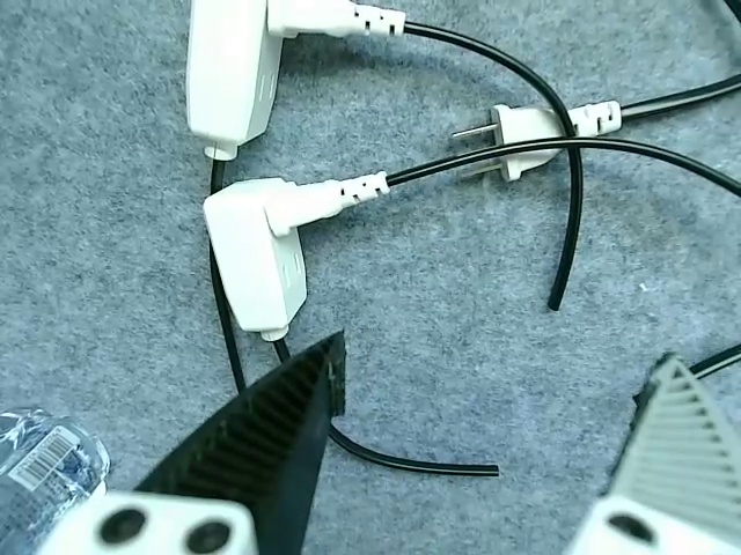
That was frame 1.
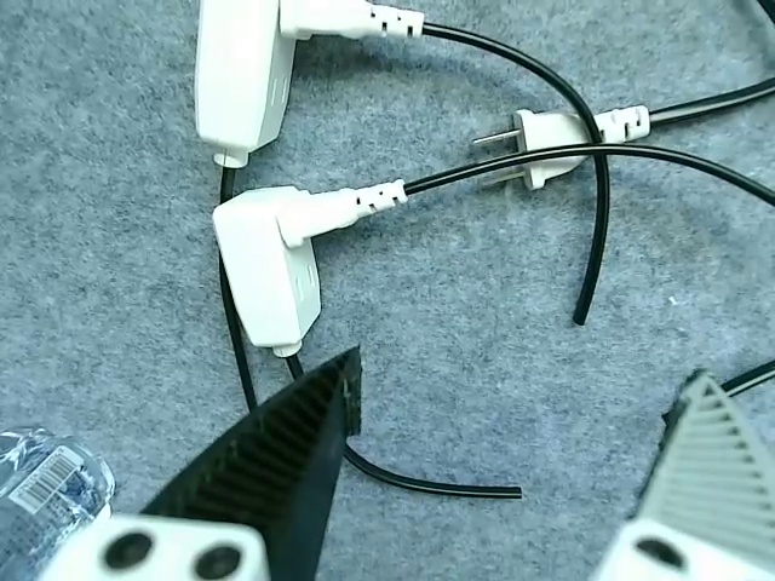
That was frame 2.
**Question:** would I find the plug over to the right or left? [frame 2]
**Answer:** Left.

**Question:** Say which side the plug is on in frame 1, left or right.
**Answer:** Left.

